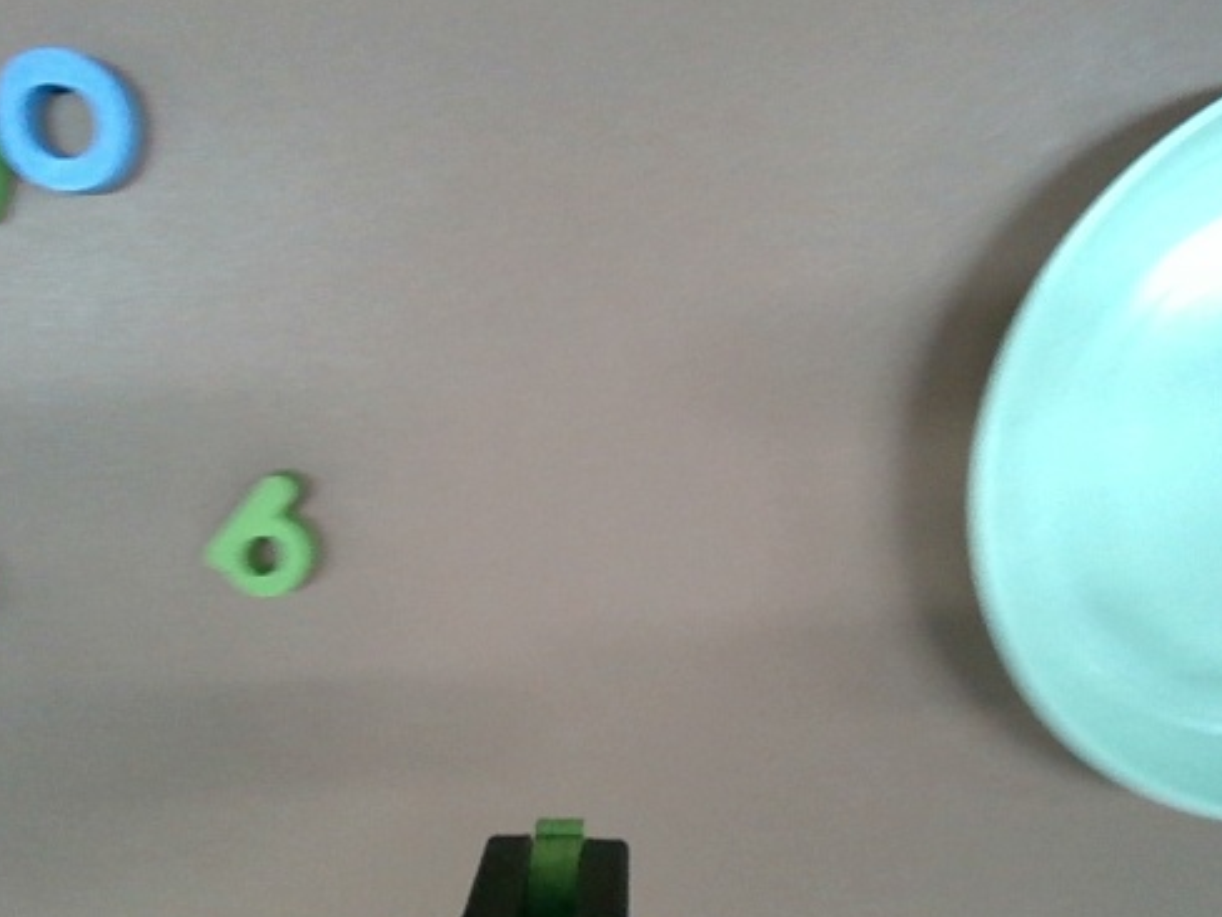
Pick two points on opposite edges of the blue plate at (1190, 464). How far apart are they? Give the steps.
Physical span ≈ 16.6 cm
Edges: (1189, 121), (1189, 810)
Apparent span = 810 − 121 = 689 px
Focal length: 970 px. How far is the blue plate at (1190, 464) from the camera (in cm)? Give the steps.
Depth = focal length × physical span ÷ apparent span = 970 × 16.6 ÷ 689 = 23.4 cm
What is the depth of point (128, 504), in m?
0.267
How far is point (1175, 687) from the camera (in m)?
0.266
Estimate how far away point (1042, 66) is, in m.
0.237
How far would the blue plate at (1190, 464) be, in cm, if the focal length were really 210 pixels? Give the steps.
Depth = focal length × physical span ÷ apparent span = 210 × 16.6 ÷ 689 = 5.1 cm
